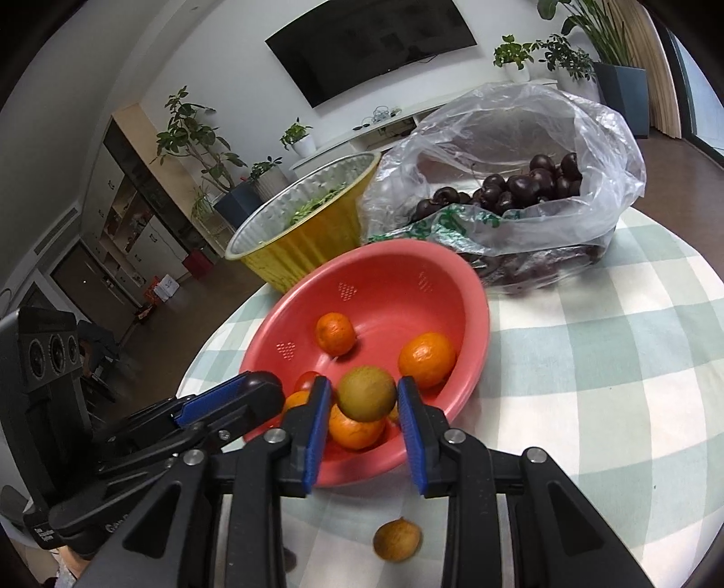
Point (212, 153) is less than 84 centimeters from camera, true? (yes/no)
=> No.
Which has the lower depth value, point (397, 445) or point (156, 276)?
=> Point (397, 445).
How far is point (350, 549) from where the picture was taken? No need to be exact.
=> 13 centimeters.
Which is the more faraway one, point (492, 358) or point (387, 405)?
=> Point (492, 358).
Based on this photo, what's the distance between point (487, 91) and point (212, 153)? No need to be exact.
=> 260 centimeters.
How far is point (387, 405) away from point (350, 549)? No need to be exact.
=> 12 centimeters.
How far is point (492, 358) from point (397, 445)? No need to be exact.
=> 10 centimeters.
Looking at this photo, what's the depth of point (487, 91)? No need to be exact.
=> 17 centimeters.
